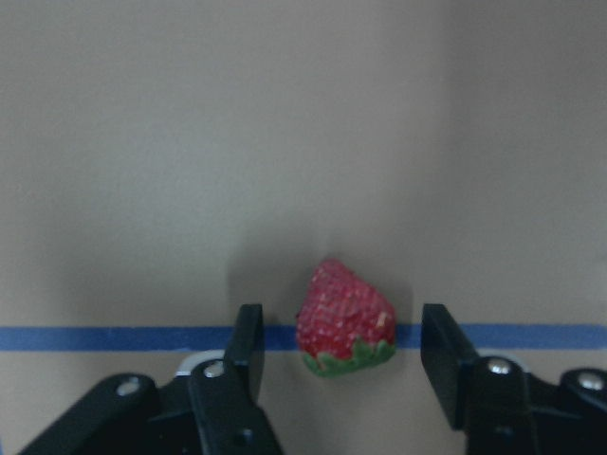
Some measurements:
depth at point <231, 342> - 0.128 metres
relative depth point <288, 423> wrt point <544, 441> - 0.086 metres
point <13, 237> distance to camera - 0.151 metres
